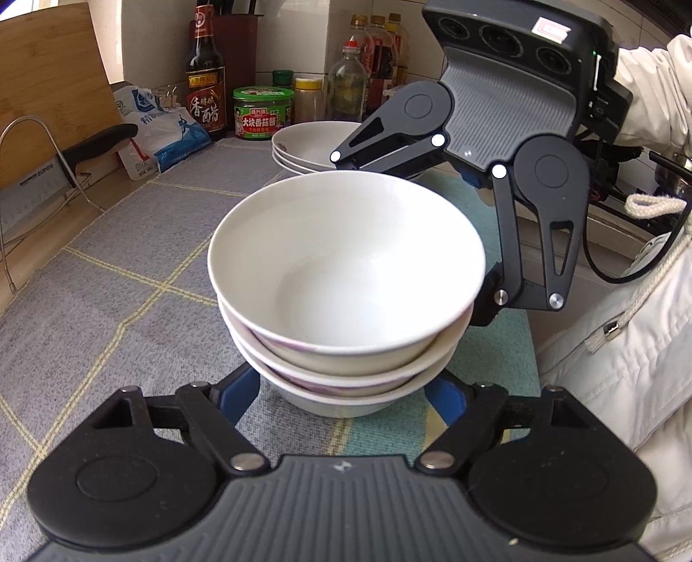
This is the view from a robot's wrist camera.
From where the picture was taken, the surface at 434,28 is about 12.3 centimeters away.
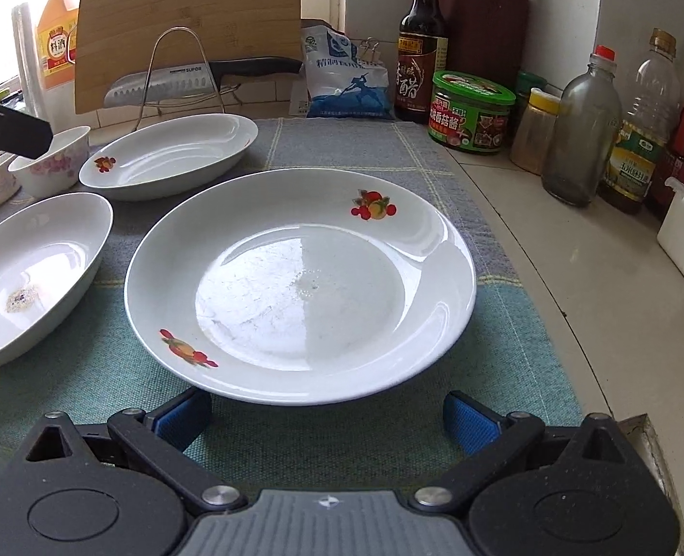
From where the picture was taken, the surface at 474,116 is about 35.9 centimeters away.
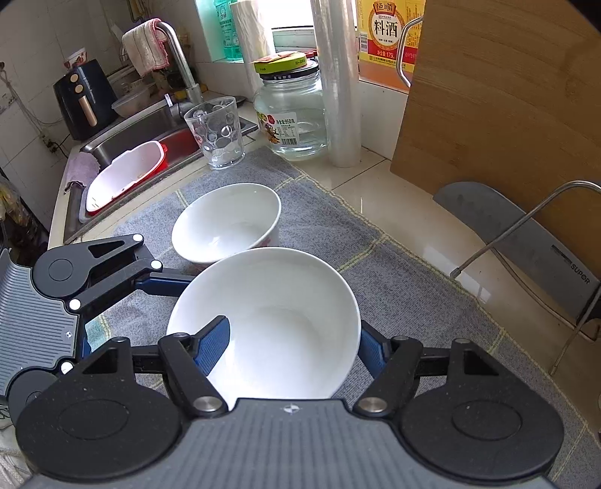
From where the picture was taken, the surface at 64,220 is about 44.9 centimeters away.
